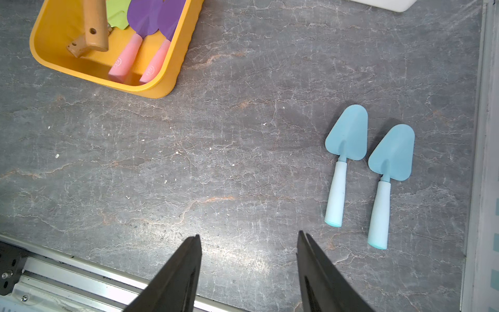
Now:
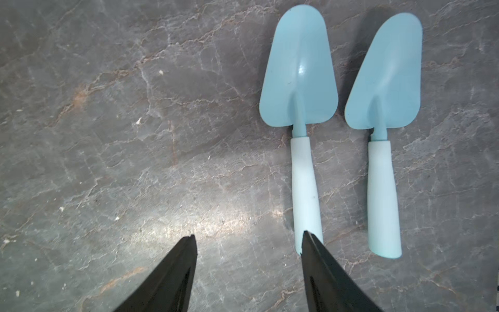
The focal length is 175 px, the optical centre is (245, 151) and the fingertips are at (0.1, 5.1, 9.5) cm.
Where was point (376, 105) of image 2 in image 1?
[386, 164]
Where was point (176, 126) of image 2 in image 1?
[280, 133]
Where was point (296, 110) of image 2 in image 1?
[343, 149]
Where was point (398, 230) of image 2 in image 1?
[386, 239]
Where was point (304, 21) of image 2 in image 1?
[358, 112]
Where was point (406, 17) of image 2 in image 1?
[406, 126]
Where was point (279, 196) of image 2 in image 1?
[321, 191]
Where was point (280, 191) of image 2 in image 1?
[322, 188]
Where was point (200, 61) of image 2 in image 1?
[303, 110]
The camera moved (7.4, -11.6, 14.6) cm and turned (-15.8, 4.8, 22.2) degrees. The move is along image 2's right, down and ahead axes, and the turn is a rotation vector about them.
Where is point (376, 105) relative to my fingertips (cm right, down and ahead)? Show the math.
Match in image 1: (386, 164)
Lens distortion: small, but non-square pixels can throw off triangulation
Estimated depth ≈ 16.5 cm
Right of the camera ≈ 12.4 cm
Down from the camera ≈ -4.0 cm
From the fingertips = (right, down, depth) − fingertips = (12.4, -4.0, 16.5) − (0.1, 5.1, 9.5) = (12.3, -9.1, 7.0) cm
Between the fingers? no
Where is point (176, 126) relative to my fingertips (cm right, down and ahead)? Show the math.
Match in image 1: (280, 133)
Lens distortion: small
With the camera's turn undone = (280, 133) rotated by (15.8, -4.8, -22.2) degrees = (248, 73)
Parallax in x = 248 − 176 = 72 px
Pixels from centre = 248 − 245 = 3 px
Depth = (focal length × move right − pixels from centre × move ahead) ÷ parallax = (175 × 7.4 − 3 × 14.6) ÷ 72 = (1295 − 43.8) ÷ 72 = 1251.2 ÷ 72 = 17.4 cm
Right of the camera ≈ -7.0 cm
Down from the camera ≈ -2.3 cm
From the fingertips = (right, down, depth) − fingertips = (-7.0, -2.3, 17.4) − (0.1, 5.1, 9.5) = (-7.1, -7.4, 7.9) cm
Between the fingers? no
